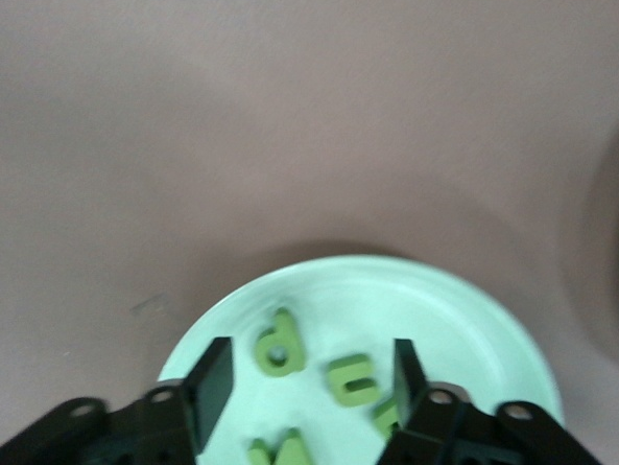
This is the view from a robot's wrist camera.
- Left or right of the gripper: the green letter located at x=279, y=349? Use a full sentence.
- For alignment with the green letter located at x=279, y=349, the direction of travel is left.
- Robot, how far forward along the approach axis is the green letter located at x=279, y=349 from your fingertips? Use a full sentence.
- The approach depth from the fingertips to the green letter located at x=279, y=349 is about 3.3 centimetres.
